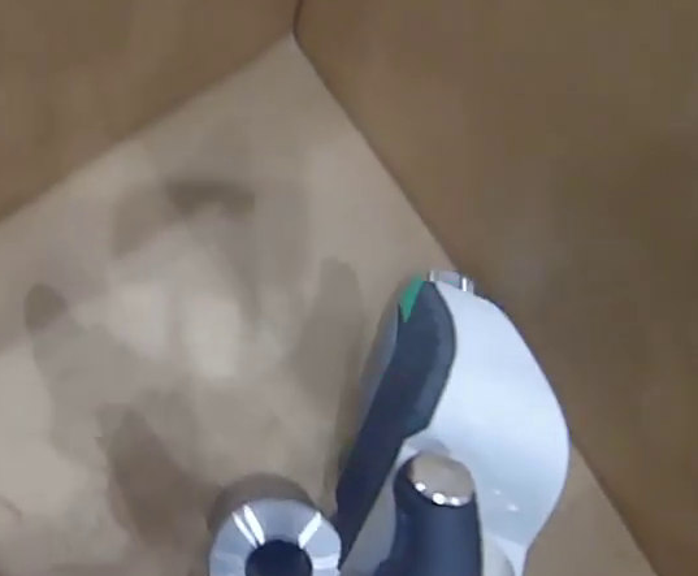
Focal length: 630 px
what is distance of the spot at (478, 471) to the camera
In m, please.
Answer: About 0.09 m from the camera.
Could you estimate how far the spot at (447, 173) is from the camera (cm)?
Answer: It's about 20 cm away.
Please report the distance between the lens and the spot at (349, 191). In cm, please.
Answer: The depth is 24 cm.
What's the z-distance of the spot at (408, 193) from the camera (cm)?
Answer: 24 cm, roughly.
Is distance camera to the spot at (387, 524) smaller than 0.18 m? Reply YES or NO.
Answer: YES
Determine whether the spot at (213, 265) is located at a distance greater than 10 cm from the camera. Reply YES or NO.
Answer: YES
